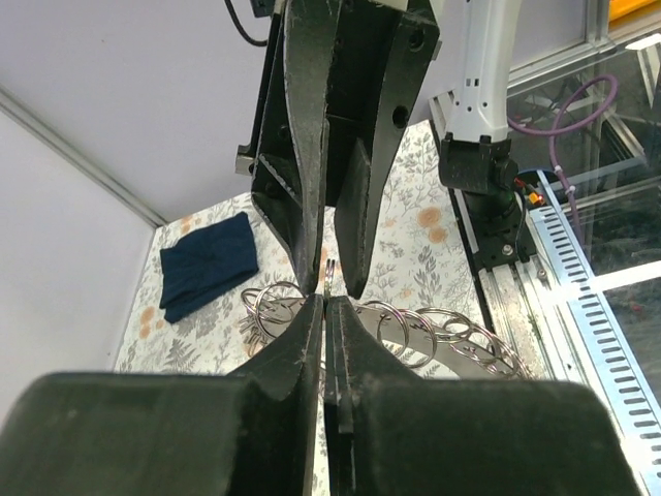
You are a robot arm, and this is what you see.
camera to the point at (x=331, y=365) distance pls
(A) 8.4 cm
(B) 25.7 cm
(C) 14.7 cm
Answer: A
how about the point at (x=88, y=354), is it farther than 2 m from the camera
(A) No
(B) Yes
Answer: A
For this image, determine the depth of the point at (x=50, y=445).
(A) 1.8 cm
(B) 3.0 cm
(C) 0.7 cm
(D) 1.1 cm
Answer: B
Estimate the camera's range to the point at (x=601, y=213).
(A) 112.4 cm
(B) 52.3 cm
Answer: B
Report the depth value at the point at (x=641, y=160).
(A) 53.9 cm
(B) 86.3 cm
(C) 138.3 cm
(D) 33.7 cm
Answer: A
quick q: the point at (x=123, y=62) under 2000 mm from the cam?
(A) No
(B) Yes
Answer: B
